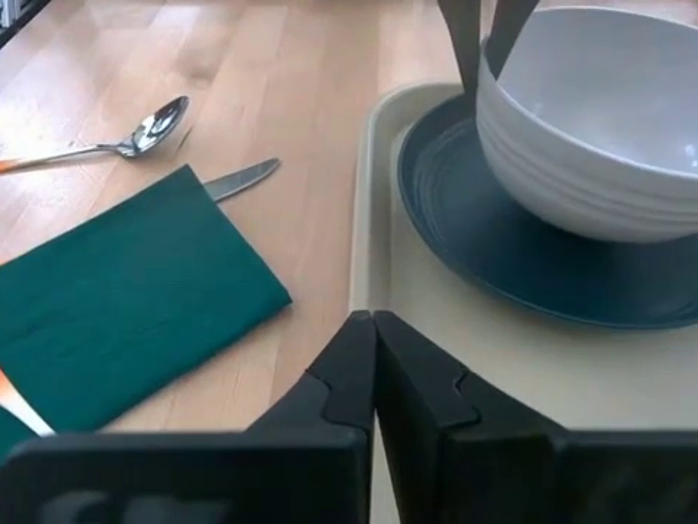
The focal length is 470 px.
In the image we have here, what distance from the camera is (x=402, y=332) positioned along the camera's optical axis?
0.313 ft

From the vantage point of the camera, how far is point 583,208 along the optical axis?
21.1 cm

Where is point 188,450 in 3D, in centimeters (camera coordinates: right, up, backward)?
(-1.2, -1.4, -3.4)

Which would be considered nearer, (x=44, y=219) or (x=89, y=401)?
(x=89, y=401)

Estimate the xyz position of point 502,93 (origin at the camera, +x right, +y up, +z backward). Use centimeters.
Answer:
(6.7, 7.3, -20.9)

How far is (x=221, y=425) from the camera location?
8.02 inches

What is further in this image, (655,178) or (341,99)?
(341,99)

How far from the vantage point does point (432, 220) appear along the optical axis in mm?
273

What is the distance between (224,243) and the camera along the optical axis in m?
0.273

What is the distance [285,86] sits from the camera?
39.3cm

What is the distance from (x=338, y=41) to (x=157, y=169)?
220mm

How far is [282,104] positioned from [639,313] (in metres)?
0.284

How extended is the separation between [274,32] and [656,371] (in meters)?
0.416

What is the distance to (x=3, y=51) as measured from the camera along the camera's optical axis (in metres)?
0.440

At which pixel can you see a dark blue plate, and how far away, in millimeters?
(594, 255), 263 millimeters

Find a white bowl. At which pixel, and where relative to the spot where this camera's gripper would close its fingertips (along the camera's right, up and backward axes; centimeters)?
(636, 118), offset (16.3, 10.2, -17.4)

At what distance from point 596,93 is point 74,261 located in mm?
322

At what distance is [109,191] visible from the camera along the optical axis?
1.024ft

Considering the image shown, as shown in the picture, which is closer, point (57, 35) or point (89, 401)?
point (89, 401)
